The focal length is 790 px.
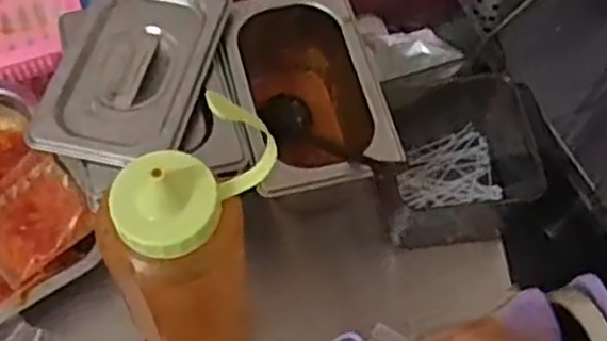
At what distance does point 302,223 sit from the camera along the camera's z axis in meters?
0.700

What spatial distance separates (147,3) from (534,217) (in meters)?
0.357

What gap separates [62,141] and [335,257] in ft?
0.872

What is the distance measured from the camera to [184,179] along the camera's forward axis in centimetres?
41.9

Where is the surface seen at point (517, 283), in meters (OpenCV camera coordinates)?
(0.175, 0.093, 0.647)

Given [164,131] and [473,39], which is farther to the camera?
[473,39]

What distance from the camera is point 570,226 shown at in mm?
648

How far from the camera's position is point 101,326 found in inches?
23.65

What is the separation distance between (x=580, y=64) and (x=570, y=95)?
0.033 metres

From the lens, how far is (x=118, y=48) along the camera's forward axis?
1.936 feet

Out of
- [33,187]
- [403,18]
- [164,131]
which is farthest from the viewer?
[403,18]

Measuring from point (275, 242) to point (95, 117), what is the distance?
8.40 inches

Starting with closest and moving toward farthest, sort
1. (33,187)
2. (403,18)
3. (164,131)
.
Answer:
(164,131) < (33,187) < (403,18)

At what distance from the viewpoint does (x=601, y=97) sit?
754 millimetres

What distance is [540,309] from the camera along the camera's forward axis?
0.543 meters

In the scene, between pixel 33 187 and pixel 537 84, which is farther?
pixel 537 84

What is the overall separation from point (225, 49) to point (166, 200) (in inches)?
8.74

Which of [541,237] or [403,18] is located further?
[403,18]

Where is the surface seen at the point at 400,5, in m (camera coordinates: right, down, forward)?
(0.089, -0.151, 0.726)

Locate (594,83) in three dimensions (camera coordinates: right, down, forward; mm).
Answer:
(278, -83, 754)

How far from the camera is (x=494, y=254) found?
2.108ft

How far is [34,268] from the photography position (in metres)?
0.592

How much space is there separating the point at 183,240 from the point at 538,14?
509mm
